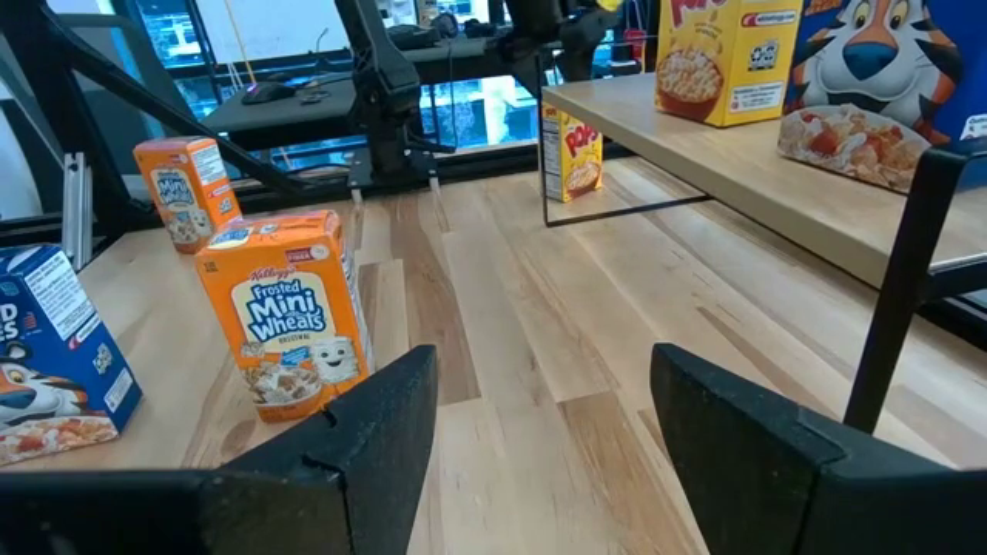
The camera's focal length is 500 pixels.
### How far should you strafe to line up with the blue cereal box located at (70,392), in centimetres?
left: 27.0cm

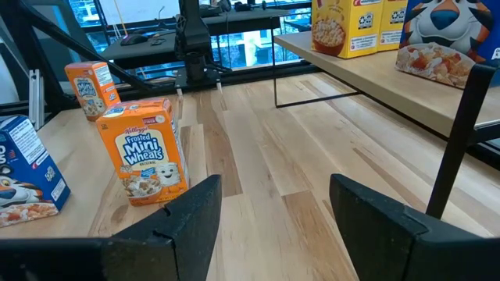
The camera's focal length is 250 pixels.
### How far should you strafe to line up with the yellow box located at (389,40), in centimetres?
right: 14.2cm

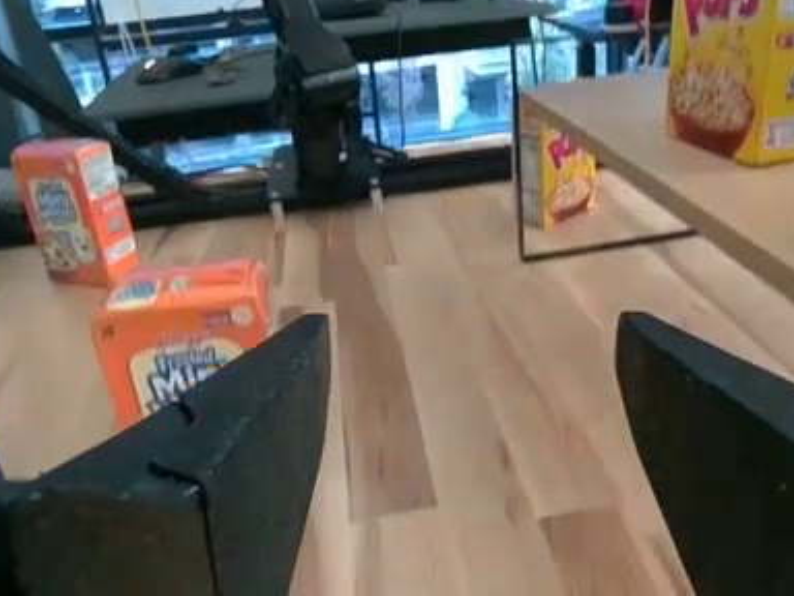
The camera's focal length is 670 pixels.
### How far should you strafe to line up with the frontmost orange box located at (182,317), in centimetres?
left: 11.4cm

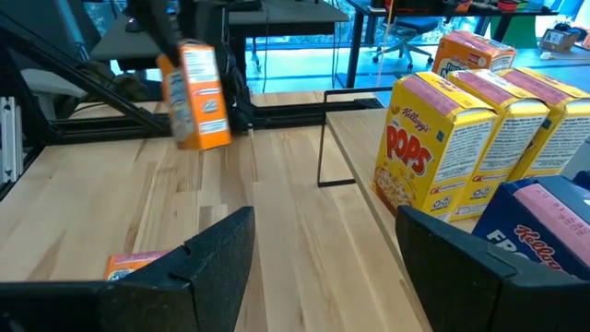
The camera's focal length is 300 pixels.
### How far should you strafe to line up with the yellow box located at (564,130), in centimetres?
right: 18.9cm

